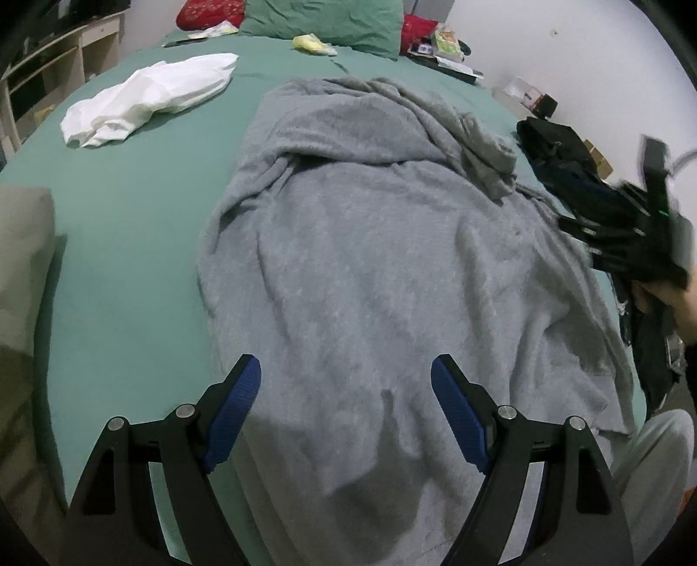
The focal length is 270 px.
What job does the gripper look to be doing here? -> Handling or folding laundry on a bed
dist the large fluffy grey fleece garment at 370,270 to the green-sheeted bed at 131,261? -> 175 mm.
What's the distance between pixel 261,326 and pixel 484,248? -> 196 mm.
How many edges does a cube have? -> 12 edges
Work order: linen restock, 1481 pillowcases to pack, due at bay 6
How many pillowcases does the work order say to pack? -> 1481 pillowcases
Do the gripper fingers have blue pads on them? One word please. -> Yes
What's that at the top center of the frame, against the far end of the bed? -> It's a green pillow.
